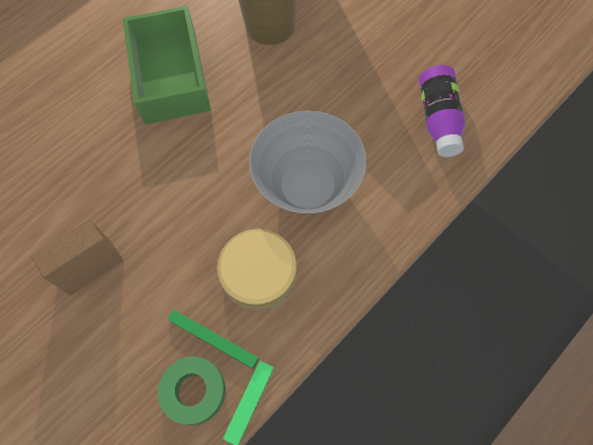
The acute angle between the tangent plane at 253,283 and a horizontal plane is 0°.
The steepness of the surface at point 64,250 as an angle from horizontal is 0°.
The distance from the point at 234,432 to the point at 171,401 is 70 millimeters.
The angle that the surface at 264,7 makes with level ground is 86°.
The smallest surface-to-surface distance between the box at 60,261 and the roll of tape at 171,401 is 137 millimeters.
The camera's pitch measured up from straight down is 23°.
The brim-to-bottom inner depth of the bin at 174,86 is 40 millimeters.
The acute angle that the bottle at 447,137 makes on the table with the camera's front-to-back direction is 0°.
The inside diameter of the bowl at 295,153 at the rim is 127 millimeters.
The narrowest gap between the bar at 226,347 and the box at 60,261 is 88 millimeters.
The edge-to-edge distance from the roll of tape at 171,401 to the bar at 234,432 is 16 millimeters.
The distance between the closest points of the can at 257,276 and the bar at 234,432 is 54 millimeters.
